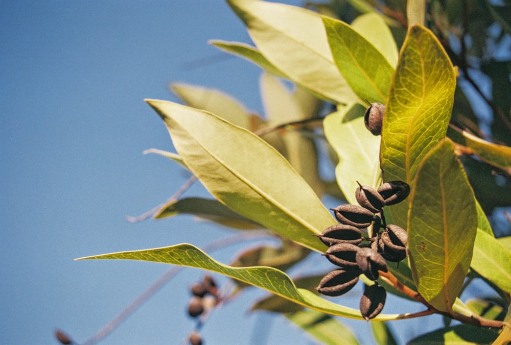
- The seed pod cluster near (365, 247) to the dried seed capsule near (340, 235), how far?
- Approx. 0.011 metres
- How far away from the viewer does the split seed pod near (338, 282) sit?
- Approx. 0.169 metres
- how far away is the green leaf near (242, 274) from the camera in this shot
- Approx. 0.180 metres
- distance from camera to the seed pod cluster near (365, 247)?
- Approx. 0.162 metres
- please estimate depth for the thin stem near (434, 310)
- Approx. 0.184 metres
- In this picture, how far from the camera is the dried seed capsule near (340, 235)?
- Approx. 0.172 metres
